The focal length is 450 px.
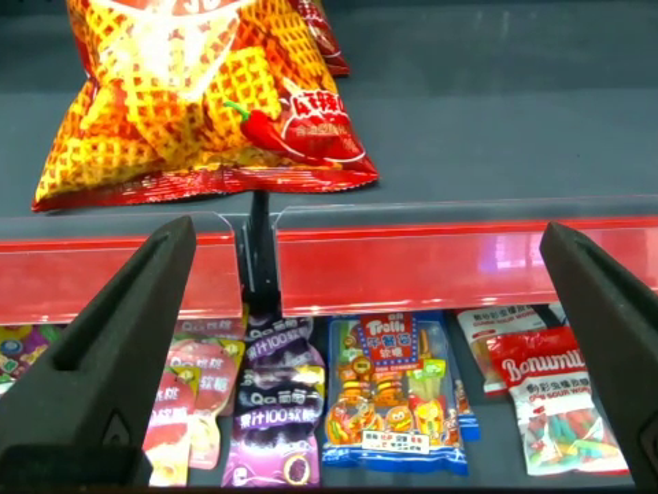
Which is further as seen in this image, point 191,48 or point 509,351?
point 509,351

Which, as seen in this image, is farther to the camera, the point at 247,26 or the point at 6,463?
the point at 247,26

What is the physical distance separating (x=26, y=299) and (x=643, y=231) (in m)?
0.296

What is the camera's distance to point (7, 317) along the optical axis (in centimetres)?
22.2

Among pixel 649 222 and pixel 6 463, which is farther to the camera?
pixel 649 222

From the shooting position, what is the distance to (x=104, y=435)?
74 mm

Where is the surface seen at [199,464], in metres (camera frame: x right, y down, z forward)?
(-0.148, 0.248, 0.508)

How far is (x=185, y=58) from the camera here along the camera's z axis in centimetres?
19.2

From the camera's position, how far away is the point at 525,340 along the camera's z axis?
63.7cm

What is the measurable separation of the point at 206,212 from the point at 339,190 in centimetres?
6.7

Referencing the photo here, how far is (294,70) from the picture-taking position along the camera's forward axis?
0.205 metres

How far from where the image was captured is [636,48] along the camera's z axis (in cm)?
34.6

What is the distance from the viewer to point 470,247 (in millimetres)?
207

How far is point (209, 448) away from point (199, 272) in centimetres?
37.7

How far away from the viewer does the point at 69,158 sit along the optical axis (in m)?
0.204

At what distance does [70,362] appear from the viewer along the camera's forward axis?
0.079m

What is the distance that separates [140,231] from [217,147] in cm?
5.5

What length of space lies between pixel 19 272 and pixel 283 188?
13.1 cm

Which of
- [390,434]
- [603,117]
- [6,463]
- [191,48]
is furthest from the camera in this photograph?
[390,434]

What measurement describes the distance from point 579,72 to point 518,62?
42 millimetres

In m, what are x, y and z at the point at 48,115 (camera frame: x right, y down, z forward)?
(-0.184, -0.086, 0.296)

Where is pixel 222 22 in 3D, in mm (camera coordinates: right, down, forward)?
(-45, -95, 192)

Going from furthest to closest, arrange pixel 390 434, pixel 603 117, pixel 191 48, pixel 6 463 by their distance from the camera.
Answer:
1. pixel 390 434
2. pixel 603 117
3. pixel 191 48
4. pixel 6 463
